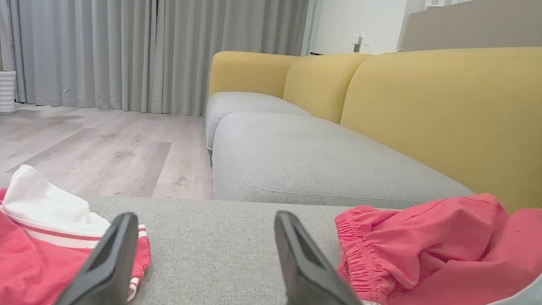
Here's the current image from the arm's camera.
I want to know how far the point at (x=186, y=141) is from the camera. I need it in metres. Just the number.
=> 2.53
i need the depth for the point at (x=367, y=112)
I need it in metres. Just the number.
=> 1.57
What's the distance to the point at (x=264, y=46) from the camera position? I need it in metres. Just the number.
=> 3.79
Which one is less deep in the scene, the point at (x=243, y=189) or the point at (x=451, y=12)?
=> point at (x=243, y=189)
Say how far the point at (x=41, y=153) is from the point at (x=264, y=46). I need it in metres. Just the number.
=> 2.56
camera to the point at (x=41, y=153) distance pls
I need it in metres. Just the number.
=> 1.80
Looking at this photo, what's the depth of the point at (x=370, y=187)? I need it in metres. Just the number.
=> 0.78
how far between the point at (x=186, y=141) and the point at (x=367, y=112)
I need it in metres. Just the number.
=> 1.40
